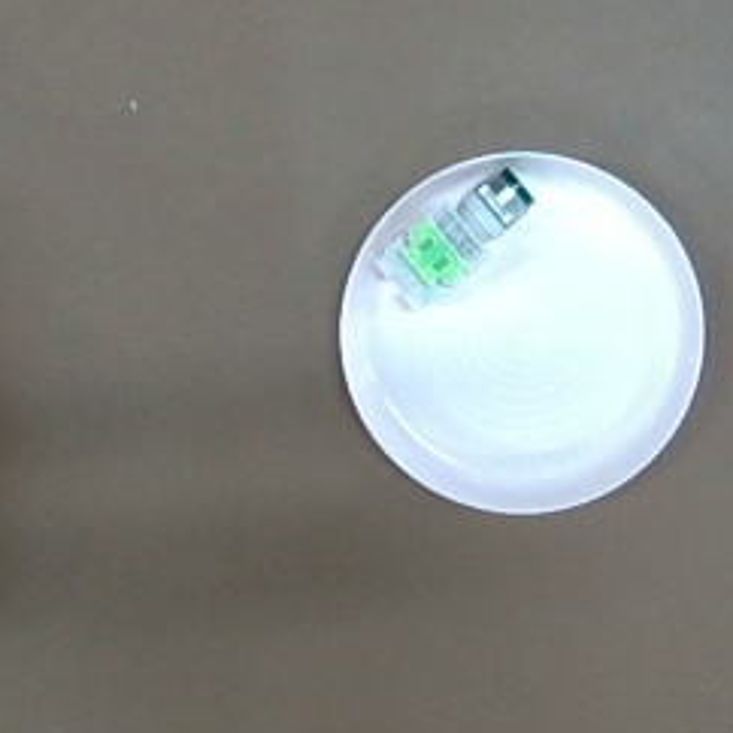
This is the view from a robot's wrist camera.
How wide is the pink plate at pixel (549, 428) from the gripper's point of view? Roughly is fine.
19 centimetres.
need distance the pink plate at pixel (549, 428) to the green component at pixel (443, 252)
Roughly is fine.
11 centimetres.
